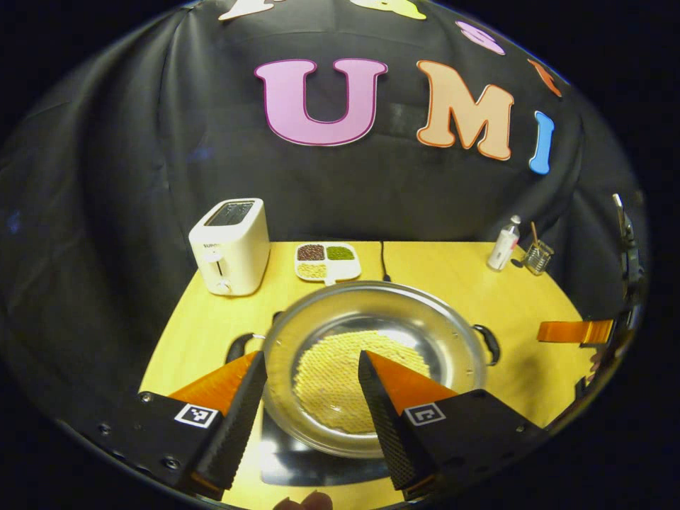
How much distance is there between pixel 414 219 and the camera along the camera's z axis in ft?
2.123

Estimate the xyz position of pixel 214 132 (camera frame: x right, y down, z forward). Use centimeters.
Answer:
(-30.7, -36.5, 43.8)

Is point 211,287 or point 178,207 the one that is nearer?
point 211,287

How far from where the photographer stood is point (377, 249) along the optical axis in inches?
24.97

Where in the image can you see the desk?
(459, 273)

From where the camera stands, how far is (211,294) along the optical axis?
423mm

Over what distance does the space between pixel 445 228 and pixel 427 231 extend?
64 mm

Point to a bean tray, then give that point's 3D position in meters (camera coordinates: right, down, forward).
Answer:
(328, 261), at (-0.028, 0.018, 0.548)

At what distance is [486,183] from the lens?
1.819 ft

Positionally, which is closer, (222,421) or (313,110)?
(222,421)

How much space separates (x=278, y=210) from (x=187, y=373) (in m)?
0.514

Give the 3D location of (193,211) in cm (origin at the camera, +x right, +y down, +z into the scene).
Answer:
(-40.8, -14.4, 53.3)

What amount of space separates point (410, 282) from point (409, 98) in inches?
20.22

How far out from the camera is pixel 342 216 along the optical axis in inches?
25.12

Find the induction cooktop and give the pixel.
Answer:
[295,465]

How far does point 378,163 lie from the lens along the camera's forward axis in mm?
534

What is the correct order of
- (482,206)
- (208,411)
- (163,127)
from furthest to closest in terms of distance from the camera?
(482,206) → (163,127) → (208,411)

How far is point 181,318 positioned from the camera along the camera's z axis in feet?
1.142

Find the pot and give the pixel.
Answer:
(377, 333)

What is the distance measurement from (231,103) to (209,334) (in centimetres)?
60.3

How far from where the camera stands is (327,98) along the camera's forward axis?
41.2 centimetres
